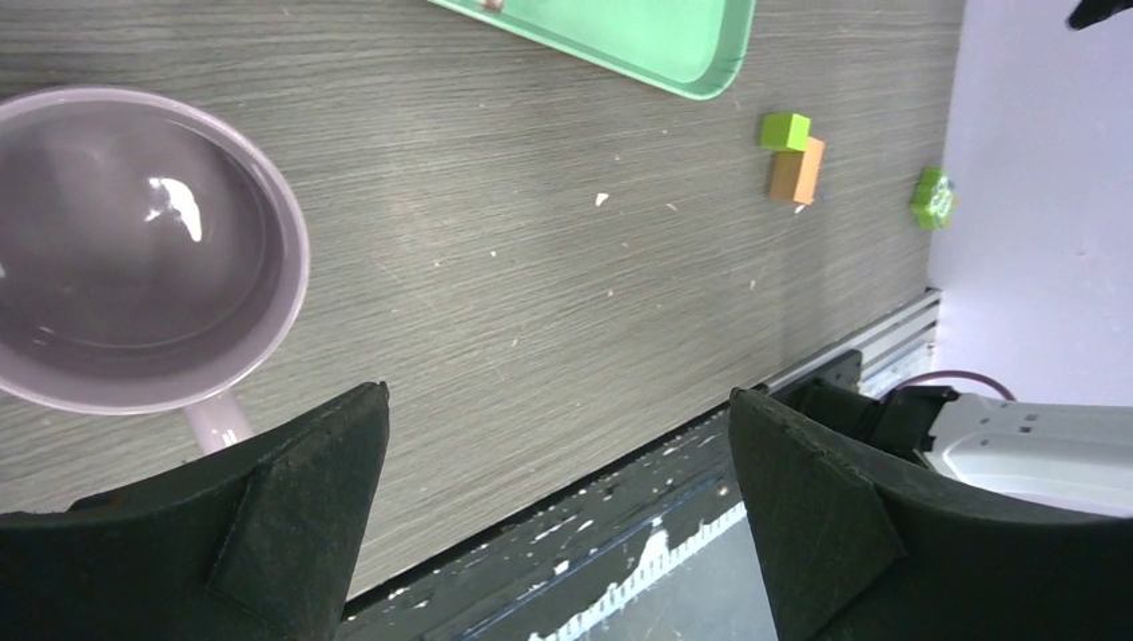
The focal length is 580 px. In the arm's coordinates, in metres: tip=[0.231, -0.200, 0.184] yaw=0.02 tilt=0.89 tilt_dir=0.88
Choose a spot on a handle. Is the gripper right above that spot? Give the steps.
Handle: pixel (218, 421)
Going straight down, the gripper lands at: (340, 296)
Error right in the image ≈ -0.065 m
Error up in the image ≈ -0.023 m
Image right, in the arm's axes = (cos(yaw), sin(yaw)) = (cos(0.02), sin(0.02)) = (1.000, 0.020)
Image up, in the arm's axes = (-sin(yaw), cos(yaw)) = (-0.020, 1.000)
Move = error right × image right + error up × image up = -0.065 × (1.000, 0.020) + (-0.023) × (-0.020, 1.000) = (-0.065, -0.024) m
Goal = tip + move = (0.231, -0.200) + (-0.065, -0.024) = (0.166, -0.224) m
Length of the move = √((-0.065)² + (-0.024)²) = 0.069 m
Lined up (within 0.02 m)? 0.069 ≥ 0.02, so no
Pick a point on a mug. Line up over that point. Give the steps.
Mug: pixel (155, 247)
Going straight down, the gripper lands at: (340, 296)
Error right in the image ≈ -0.070 m
Error up in the image ≈ 0.028 m
Image right, in the arm's axes = (cos(yaw), sin(yaw)) = (cos(0.02), sin(0.02)) = (1.000, 0.020)
Image up, in the arm's axes = (-sin(yaw), cos(yaw)) = (-0.020, 1.000)
Move = error right × image right + error up × image up = -0.070 × (1.000, 0.020) + 0.028 × (-0.020, 1.000) = (-0.071, 0.027) m
Goal = tip + move = (0.231, -0.200) + (-0.071, 0.027) = (0.160, -0.173) m
Length of the move = √((-0.071)² + 0.027²) = 0.076 m
Lined up already (within 0.02 m)? 0.076 ≥ 0.02, so no
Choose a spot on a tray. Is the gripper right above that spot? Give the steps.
Tray: pixel (671, 43)
Going straight down, the gripper lands at: (340, 296)
Error right in the image ≈ 0.214 m
Error up in the image ≈ 0.138 m
Image right, in the arm's axes = (cos(yaw), sin(yaw)) = (cos(0.02), sin(0.02)) = (1.000, 0.020)
Image up, in the arm's axes = (-sin(yaw), cos(yaw)) = (-0.020, 1.000)
Move = error right × image right + error up × image up = 0.214 × (1.000, 0.020) + 0.138 × (-0.020, 1.000) = (0.211, 0.142) m
Goal = tip + move = (0.231, -0.200) + (0.211, 0.142) = (0.442, -0.058) m
Length of the move = √(0.211² + 0.142²) = 0.254 m
Lined up (within 0.02 m)? 0.254 ≥ 0.02, so no
